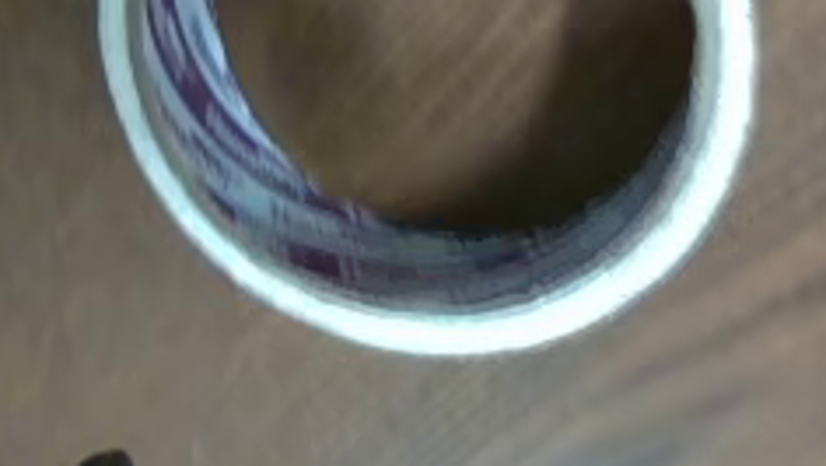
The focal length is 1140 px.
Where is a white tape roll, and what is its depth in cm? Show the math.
Position in the image: (432, 292)
Opposite edges: (103, 29), (754, 29)
Size in pixels = 754 − 103 = 651 px
Actual size ≈ 9.1 cm
Depth = focal length × actual size ÷ size in pixels = 1140 × 9.1 ÷ 651 = 15.9 cm
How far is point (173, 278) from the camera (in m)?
0.202
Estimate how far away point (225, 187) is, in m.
0.173
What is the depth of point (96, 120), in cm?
19.4
